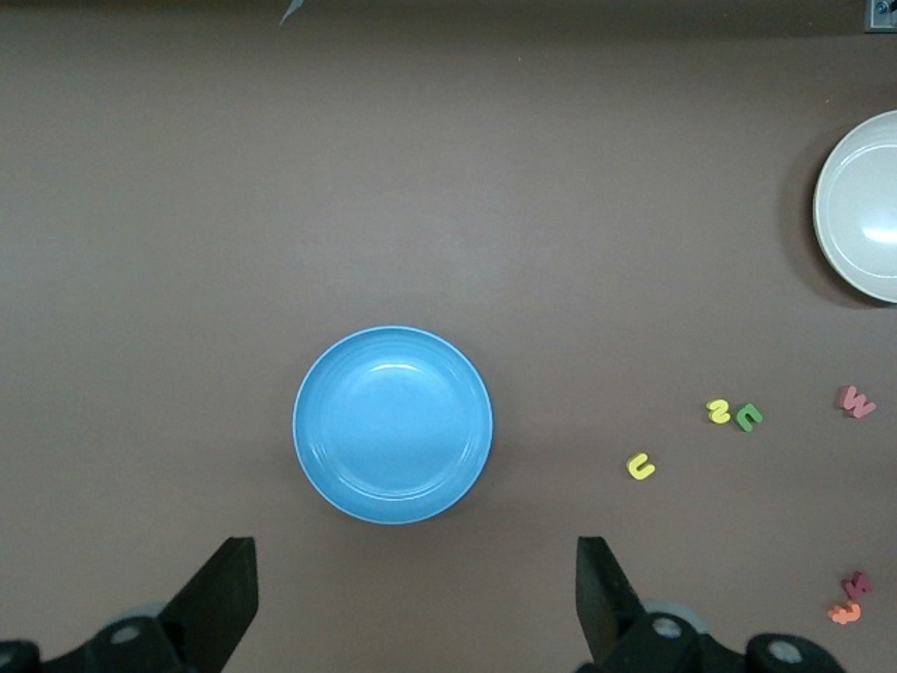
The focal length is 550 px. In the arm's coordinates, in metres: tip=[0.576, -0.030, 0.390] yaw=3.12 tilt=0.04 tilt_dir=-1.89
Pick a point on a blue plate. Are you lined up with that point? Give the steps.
Blue plate: pixel (394, 412)
Going straight down, the gripper lands at: (438, 385)
Gap right in the picture ≈ -0.045 m
Gap up in the picture ≈ -0.027 m
Picture right, in the arm's axes = (cos(yaw), sin(yaw)) = (cos(3.12), sin(3.12)) = (-1.000, 0.022)
Picture up, in the arm's axes = (-sin(yaw), cos(yaw)) = (-0.022, -1.000)
Move = gap right × picture right + gap up × picture up = -0.045 × (-1.000, 0.022) + (-0.027) × (-0.022, -1.000) = (0.046, 0.026) m
Target = tip + move = (0.576, -0.030) + (0.046, 0.026) = (0.622, -0.004) m
Length of the move = √(0.046² + 0.026²) = 0.053 m
Lined up (within 0.02 m)? 0.053 ≥ 0.02, so no
